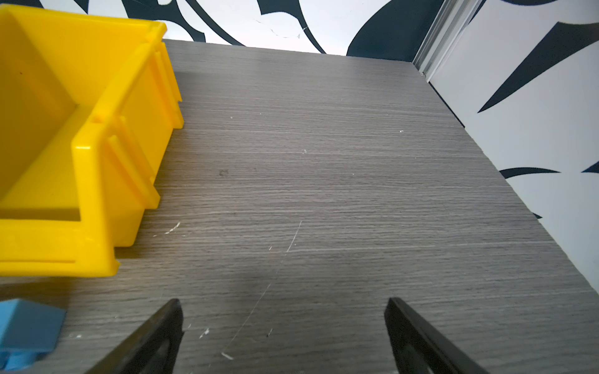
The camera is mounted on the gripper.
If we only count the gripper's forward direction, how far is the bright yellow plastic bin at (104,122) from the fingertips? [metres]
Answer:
Roughly 0.045 metres ahead of the tips.
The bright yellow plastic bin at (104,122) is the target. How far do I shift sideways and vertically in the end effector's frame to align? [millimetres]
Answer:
Go 94 millimetres to the left and 68 millimetres up.
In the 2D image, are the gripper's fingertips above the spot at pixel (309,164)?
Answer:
No.
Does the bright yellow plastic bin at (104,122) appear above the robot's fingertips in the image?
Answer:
Yes.
